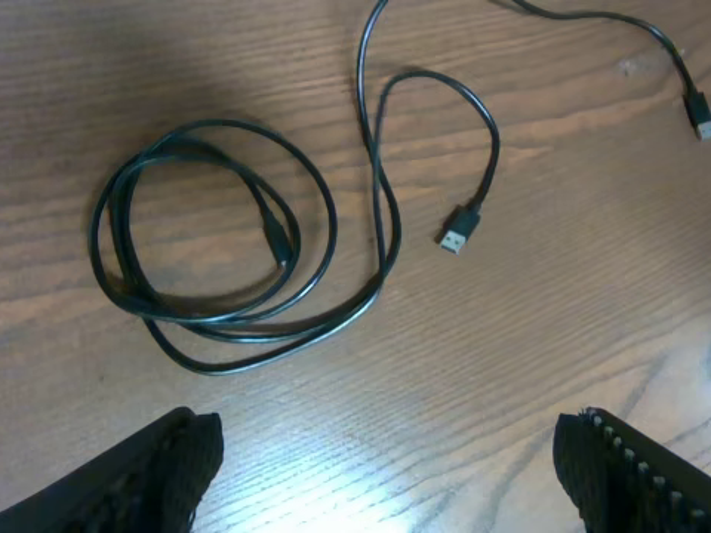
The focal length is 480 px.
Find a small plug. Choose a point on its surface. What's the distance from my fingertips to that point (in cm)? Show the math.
Where the fingertips would meet: pixel (387, 437), depth ≈ 9.5 cm
Small plug: pixel (465, 216), depth ≈ 31.8 cm
Ahead = object depth - fingertip depth = 31.8 - 9.5 = 22.3 cm
Right of the fingertips ≈ 5.0 cm
Down from the fingertips ≈ -6.7 cm
Distance = √(ahead² + right² + down²) = √(22.3² + 5.0² + (-6.7)²) = 23.8 cm
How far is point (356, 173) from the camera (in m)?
0.307
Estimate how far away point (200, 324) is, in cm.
25.9
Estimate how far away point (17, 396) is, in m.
0.232
